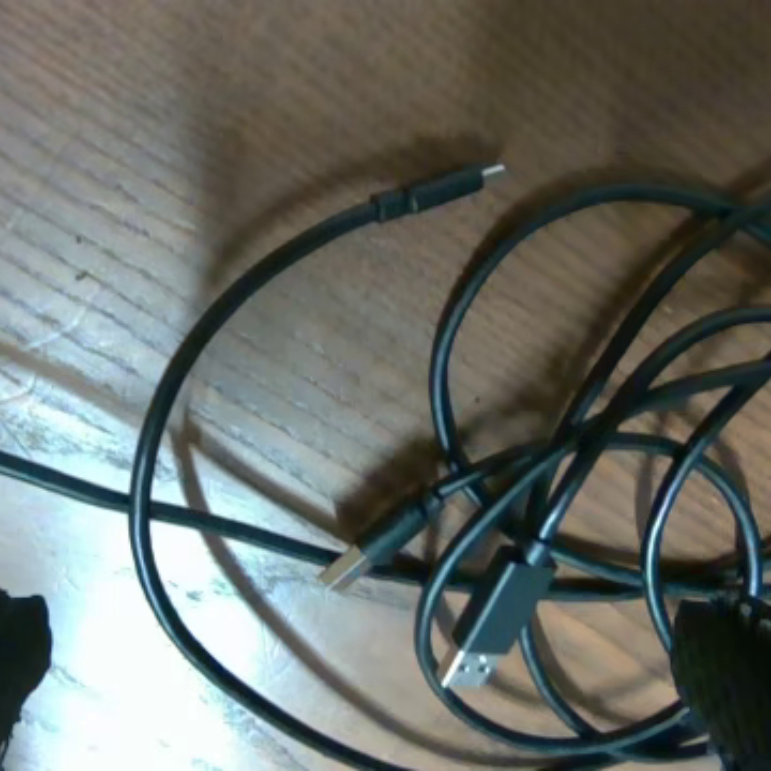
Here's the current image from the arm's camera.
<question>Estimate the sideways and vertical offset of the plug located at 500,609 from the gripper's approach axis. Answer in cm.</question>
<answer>To center the plug located at 500,609 on the tool axis, the gripper moves 3.5 cm right and 5.5 cm down.</answer>
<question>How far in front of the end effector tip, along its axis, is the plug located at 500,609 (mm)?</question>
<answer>Along where the gripper points, the separation between its tips and the plug located at 500,609 is 62 mm.</answer>
